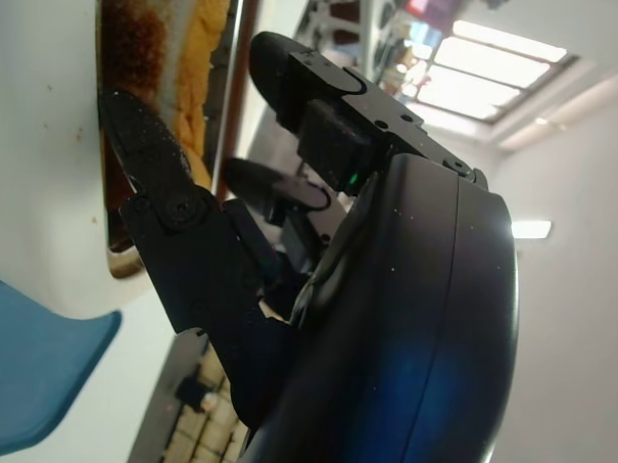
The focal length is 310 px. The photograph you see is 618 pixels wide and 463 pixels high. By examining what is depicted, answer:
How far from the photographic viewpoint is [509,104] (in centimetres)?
365.4

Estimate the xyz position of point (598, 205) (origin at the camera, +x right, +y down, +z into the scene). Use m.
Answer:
(2.342, -0.208, 2.517)

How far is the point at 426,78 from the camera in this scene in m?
3.675

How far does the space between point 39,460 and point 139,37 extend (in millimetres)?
486

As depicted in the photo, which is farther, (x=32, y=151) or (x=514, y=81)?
(x=514, y=81)

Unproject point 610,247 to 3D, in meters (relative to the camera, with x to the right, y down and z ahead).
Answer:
(2.239, 0.121, 2.307)

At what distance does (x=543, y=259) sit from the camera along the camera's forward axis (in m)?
2.814

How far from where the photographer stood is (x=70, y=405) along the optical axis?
35.8 centimetres

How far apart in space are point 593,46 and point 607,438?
2.821 meters

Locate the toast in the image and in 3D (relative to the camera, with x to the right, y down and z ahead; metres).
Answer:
(171, 56), at (-0.051, -0.065, 0.111)

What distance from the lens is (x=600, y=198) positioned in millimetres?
2522

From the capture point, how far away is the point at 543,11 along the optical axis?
234.5 centimetres

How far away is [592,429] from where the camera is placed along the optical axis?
1.959 metres

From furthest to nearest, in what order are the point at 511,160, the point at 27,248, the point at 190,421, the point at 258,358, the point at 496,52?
the point at 511,160
the point at 496,52
the point at 190,421
the point at 27,248
the point at 258,358

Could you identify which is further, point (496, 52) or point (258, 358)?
point (496, 52)

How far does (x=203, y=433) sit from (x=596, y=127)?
14.019 feet

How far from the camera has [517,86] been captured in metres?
3.389

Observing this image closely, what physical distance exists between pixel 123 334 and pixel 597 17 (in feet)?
11.326
